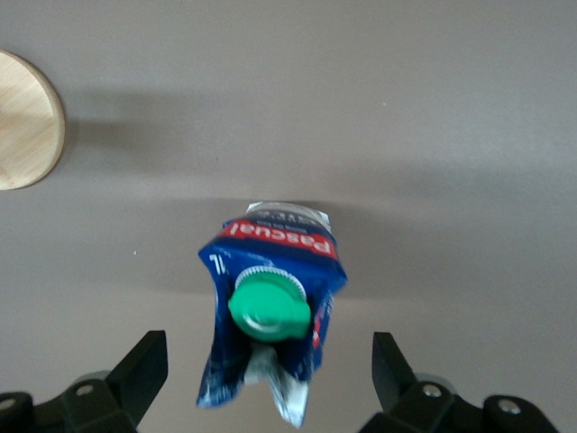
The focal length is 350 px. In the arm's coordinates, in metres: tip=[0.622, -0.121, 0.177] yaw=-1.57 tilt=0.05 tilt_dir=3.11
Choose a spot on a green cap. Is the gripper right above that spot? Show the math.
Green cap: at (269, 309)
Going straight down, the gripper lands at: (269, 352)
Error right in the image ≈ 0.001 m
Error up in the image ≈ 0.026 m
Image right, in the arm's axes = (cos(yaw), sin(yaw)) = (cos(-1.57), sin(-1.57)) = (0.001, -1.000)
Image up, in the arm's axes = (-sin(yaw), cos(yaw)) = (1.000, 0.001)
Move = error right × image right + error up × image up = 0.001 × (0.001, -1.000) + 0.026 × (1.000, 0.001) = (0.026, -0.001) m
Target = tip + move = (0.622, -0.121) + (0.026, -0.001) = (0.648, -0.122) m
Length of the move = √(0.026² + (-0.001)²) = 0.026 m
Lined up (within 0.02 m)? 0.026 ≥ 0.02, so no
